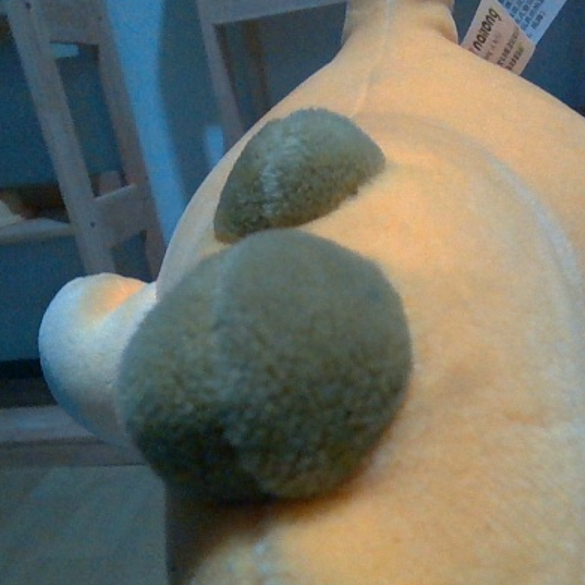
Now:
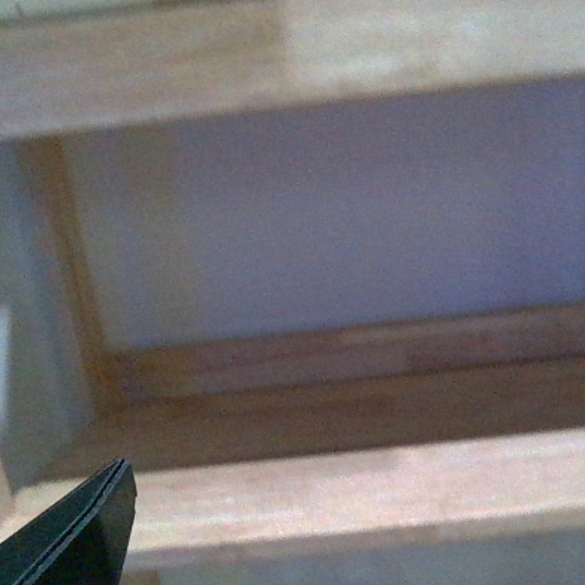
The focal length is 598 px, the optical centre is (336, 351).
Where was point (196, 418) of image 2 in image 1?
hidden
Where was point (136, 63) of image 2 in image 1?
out of view
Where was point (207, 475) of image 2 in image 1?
hidden
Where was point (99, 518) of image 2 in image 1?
on the gripper
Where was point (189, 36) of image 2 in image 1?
out of view
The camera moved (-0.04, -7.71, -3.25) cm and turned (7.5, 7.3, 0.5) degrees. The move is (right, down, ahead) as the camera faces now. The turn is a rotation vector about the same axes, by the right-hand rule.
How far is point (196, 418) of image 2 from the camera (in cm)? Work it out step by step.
In image 1: hidden, so can't triangulate
Depth by eye ≈ 59.4 cm
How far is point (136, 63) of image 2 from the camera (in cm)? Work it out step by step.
In image 1: out of view, so can't triangulate
Depth by eye ≈ 30.0 cm
